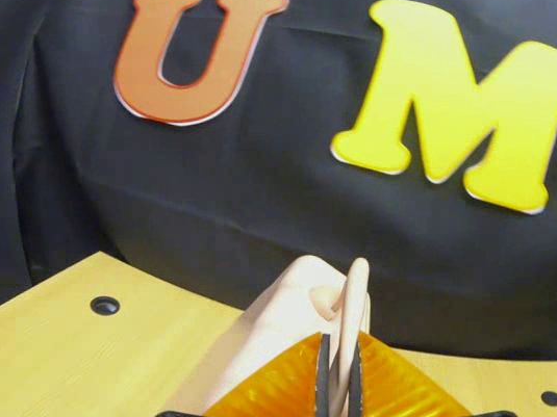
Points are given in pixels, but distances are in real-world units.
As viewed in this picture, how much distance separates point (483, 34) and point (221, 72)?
1.315 feet

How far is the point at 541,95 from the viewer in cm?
33.3

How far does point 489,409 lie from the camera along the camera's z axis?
0.357 metres

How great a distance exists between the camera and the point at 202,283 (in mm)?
589

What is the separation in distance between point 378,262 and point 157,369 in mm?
376

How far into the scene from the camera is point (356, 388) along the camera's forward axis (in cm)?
9.2

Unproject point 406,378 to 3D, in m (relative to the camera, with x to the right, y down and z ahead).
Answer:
(0.040, 0.068, 0.094)

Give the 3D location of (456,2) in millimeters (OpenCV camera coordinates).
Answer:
(241, -347, 341)

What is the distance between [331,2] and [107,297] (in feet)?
2.173

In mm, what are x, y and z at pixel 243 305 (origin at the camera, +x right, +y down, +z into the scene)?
(-70, 198, 578)

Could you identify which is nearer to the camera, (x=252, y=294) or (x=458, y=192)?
(x=458, y=192)

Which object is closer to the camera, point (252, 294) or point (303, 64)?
point (303, 64)

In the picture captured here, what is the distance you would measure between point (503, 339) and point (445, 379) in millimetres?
135

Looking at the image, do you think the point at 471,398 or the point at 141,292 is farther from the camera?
the point at 141,292

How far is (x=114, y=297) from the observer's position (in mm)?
529

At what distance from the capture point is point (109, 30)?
1.655ft

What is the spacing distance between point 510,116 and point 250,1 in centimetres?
45.1

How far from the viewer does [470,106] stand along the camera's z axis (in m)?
0.373

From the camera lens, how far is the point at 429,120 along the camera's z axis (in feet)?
1.296

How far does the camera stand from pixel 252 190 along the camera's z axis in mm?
502

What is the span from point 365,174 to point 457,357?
1.407 ft
